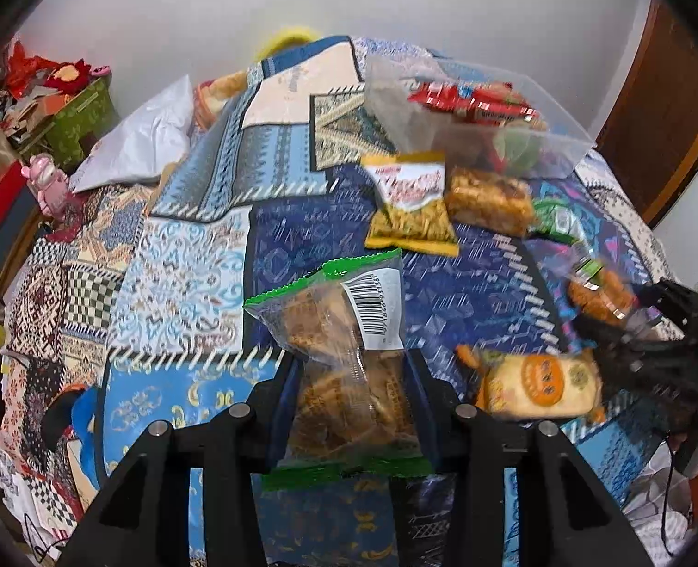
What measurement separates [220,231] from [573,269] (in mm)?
299

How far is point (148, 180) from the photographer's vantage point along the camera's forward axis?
51.6cm

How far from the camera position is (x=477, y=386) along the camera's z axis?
0.130 m

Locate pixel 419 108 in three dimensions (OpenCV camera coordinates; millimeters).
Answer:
(55, -138, 189)

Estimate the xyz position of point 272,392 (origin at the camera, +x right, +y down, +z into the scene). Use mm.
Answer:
(-25, 36, 87)

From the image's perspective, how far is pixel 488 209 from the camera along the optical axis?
194 millimetres

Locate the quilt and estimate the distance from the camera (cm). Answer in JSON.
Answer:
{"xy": [178, 262], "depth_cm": 21.1}

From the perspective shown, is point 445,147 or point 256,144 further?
point 256,144

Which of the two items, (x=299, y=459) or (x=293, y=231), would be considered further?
(x=293, y=231)

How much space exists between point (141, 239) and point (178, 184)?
83mm

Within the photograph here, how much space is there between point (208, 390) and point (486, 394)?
0.157m

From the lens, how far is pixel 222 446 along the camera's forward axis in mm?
61

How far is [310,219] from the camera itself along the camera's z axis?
21.6cm

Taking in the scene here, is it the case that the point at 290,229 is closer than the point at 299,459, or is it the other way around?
the point at 299,459

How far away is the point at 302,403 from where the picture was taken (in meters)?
0.105

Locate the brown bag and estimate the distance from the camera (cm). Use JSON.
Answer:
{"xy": [342, 355], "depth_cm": 10.8}

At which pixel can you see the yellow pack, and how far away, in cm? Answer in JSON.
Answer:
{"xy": [411, 202], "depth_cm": 19.8}

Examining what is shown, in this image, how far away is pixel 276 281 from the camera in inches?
7.57

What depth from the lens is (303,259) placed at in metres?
0.196

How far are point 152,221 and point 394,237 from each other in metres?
0.228
